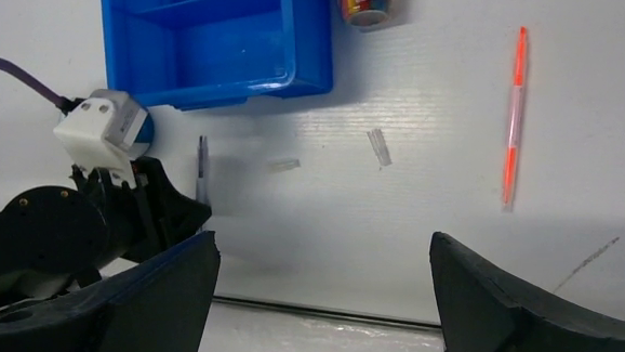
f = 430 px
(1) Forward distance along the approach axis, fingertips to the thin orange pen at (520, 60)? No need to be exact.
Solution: 21 cm
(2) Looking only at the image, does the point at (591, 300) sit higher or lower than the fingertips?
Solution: lower
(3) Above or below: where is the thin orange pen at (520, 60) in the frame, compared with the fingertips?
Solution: above
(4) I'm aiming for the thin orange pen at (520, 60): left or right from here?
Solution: right
